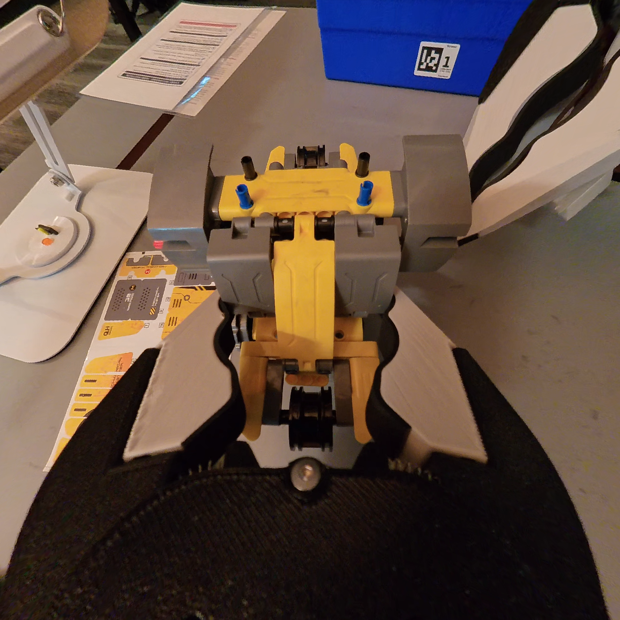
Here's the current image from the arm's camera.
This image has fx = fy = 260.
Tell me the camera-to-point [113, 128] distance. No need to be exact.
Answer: 35 cm.
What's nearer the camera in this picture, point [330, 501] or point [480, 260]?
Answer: Point [330, 501].
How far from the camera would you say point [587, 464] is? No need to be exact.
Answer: 16 cm.
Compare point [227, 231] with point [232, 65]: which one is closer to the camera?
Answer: Point [227, 231].
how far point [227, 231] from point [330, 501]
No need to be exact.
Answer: 9 cm.
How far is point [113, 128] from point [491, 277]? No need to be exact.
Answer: 49 cm.
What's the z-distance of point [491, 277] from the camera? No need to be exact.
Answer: 22 cm.
